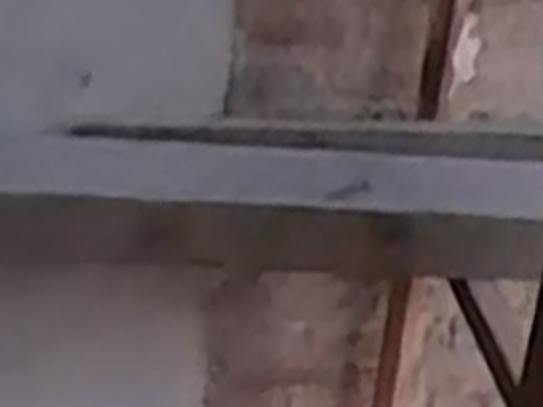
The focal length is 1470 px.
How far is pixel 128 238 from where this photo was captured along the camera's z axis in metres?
1.51

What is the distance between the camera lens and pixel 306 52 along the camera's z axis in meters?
1.83

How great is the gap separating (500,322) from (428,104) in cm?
30.7

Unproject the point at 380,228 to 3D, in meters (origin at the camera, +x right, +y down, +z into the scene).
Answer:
(0.108, 0.025, 1.468)

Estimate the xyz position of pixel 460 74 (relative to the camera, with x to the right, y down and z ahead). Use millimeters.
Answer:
(218, -150, 1697)

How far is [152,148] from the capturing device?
152.9cm

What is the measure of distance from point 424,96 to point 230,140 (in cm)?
25.0

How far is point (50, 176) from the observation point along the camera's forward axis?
1.49 m

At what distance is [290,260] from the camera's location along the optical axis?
59.86 inches

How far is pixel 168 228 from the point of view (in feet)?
4.87

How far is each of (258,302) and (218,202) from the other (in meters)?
0.52

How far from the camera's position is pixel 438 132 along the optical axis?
1739mm

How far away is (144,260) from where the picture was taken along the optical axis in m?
1.54

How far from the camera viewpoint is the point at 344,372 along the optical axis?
81.32 inches

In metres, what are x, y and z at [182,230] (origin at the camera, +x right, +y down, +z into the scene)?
(-0.087, 0.027, 1.498)
